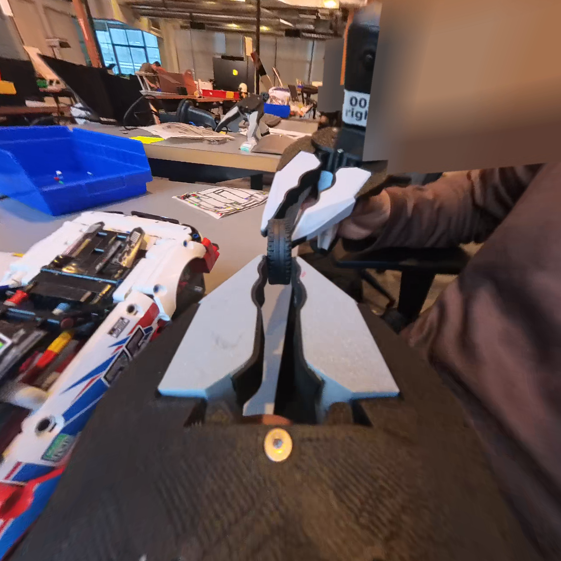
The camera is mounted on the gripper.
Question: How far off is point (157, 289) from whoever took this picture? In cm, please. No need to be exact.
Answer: 16 centimetres

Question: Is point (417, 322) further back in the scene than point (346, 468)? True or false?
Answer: true

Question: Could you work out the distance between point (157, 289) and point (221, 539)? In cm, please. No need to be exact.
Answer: 15 centimetres

